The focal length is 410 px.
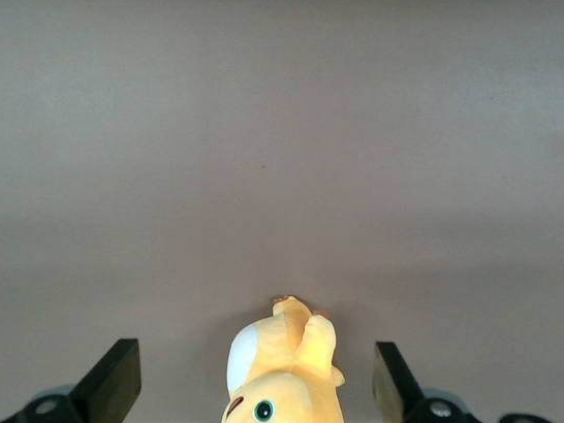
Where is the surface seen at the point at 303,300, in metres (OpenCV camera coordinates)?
(0.029, 0.122, 0.563)

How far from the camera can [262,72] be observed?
50.8 cm

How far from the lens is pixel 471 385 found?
1.849ft

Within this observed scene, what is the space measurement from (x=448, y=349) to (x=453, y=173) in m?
0.237

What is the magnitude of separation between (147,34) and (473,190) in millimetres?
455

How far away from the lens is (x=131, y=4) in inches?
19.75

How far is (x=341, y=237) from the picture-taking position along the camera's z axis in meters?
0.534

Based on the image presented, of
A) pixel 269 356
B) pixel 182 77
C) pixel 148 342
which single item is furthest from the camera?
pixel 148 342

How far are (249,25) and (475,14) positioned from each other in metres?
0.277

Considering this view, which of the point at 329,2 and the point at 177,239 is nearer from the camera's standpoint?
the point at 329,2

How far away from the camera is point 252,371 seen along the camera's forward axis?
490 mm

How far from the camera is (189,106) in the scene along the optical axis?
51.7 cm

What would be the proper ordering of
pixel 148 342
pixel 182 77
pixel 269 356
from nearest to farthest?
pixel 269 356 < pixel 182 77 < pixel 148 342

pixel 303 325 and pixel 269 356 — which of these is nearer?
pixel 269 356

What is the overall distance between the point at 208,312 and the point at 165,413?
0.517ft

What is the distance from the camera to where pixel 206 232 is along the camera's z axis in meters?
0.540

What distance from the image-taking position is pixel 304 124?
51.5 centimetres

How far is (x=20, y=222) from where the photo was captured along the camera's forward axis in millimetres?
552

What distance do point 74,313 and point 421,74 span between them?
0.551m

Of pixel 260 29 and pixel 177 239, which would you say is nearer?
pixel 260 29

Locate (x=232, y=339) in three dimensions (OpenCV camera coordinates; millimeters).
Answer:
(-69, 181, 585)

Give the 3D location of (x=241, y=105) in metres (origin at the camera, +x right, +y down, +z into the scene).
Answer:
(-0.051, -0.134, 0.514)

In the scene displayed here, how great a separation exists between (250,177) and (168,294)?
0.192m
